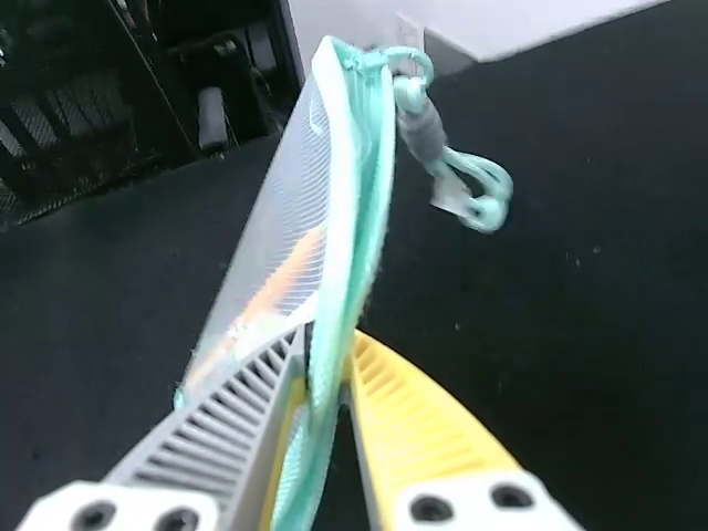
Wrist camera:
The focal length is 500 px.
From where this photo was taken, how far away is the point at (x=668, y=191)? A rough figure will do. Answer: about 31 centimetres
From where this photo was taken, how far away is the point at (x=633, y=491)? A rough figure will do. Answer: about 22 centimetres
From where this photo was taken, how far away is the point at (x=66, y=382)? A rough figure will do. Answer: about 30 centimetres
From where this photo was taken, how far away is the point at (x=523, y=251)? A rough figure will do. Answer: about 30 centimetres
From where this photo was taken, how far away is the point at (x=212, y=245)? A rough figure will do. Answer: about 35 centimetres
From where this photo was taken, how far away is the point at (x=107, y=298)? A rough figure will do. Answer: about 33 centimetres
